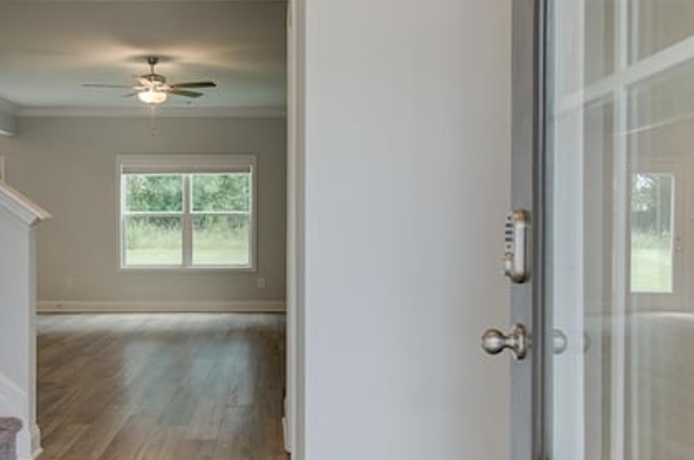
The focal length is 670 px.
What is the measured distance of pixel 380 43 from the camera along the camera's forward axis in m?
1.77

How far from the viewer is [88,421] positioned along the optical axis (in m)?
3.54

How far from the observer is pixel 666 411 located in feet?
2.63

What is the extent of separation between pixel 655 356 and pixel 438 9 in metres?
1.20

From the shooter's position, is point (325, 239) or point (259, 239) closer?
point (325, 239)

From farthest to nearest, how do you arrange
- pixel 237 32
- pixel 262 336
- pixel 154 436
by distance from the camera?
pixel 262 336 > pixel 237 32 > pixel 154 436

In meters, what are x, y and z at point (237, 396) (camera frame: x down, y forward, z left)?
(1.06, 4.15, 0.69)

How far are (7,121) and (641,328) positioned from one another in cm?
839

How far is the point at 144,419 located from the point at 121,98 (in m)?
5.06

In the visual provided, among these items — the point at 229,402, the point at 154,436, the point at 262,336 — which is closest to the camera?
the point at 154,436

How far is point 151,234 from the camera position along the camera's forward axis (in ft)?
27.6

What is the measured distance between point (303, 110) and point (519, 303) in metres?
0.93

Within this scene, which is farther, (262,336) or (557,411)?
(262,336)

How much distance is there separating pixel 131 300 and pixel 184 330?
1746 millimetres

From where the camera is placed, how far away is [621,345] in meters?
0.92

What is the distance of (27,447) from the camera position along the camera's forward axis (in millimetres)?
2918

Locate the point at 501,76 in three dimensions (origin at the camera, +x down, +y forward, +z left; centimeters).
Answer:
(-40, 181, -40)

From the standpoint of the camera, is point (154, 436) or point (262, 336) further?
point (262, 336)

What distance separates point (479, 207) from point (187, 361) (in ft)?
12.9

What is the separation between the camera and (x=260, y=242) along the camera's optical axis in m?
8.50

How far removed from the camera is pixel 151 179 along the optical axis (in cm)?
836

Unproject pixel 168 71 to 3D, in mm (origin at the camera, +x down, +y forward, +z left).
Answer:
(-1543, 6411, 1748)

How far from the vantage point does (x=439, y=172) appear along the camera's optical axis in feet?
5.88
